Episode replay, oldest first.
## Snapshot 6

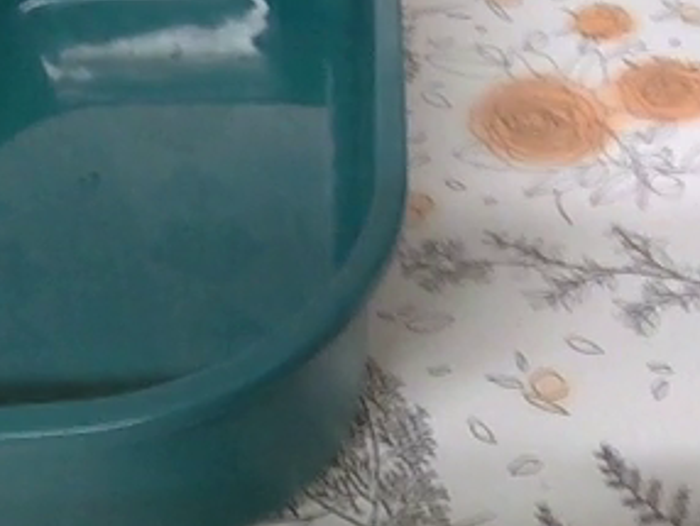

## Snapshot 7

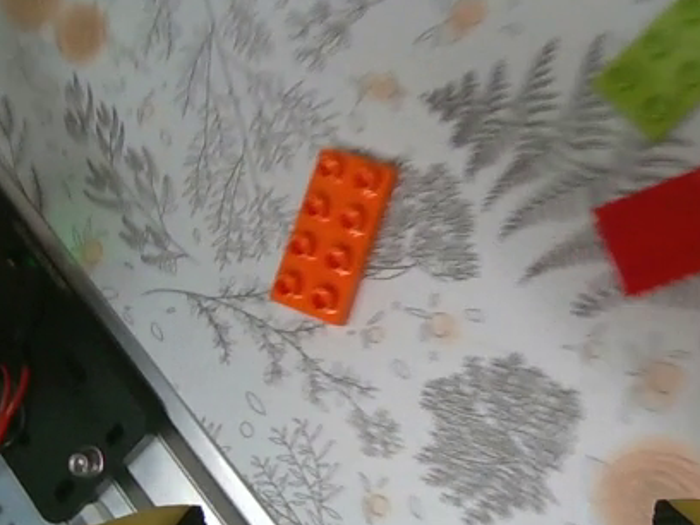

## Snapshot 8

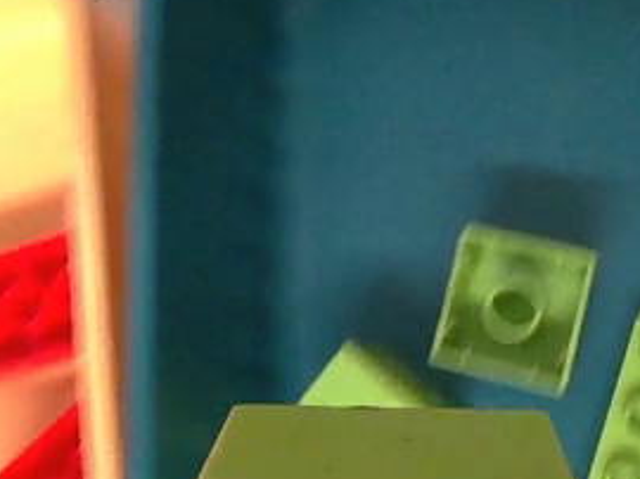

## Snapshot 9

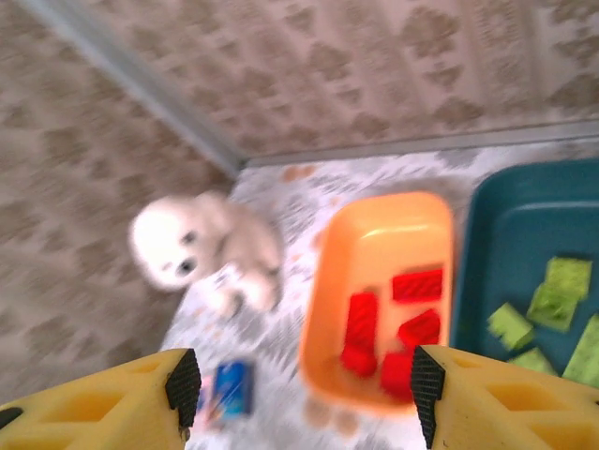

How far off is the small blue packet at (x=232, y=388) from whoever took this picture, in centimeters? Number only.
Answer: 49.7
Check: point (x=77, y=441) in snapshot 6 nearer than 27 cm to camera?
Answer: yes
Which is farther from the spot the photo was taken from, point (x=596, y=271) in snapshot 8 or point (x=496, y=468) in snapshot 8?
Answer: point (x=596, y=271) in snapshot 8
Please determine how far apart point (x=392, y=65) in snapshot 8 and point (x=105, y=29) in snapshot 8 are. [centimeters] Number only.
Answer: 7.7
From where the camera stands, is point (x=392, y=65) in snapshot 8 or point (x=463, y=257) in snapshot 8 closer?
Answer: point (x=463, y=257) in snapshot 8
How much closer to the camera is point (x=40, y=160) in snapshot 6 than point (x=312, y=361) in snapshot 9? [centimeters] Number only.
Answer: 15.0
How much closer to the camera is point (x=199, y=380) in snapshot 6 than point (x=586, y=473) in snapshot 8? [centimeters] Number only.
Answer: 8.8
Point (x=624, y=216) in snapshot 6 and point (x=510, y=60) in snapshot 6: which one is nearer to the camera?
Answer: point (x=624, y=216) in snapshot 6
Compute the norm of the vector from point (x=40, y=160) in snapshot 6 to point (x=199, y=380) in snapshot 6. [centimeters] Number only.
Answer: 15.5
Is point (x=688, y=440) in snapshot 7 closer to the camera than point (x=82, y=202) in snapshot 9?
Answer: yes
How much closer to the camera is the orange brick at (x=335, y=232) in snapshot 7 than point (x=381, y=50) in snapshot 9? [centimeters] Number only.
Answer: 20.0
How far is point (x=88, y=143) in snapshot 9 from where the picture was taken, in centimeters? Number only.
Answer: 62.4
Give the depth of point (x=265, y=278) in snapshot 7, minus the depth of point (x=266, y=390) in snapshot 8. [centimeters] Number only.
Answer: 4.1
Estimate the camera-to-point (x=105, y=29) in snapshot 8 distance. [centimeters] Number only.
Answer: 22.7
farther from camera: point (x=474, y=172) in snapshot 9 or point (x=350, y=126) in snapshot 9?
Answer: point (x=350, y=126) in snapshot 9
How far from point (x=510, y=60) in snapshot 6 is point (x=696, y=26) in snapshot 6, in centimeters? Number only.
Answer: 6.4
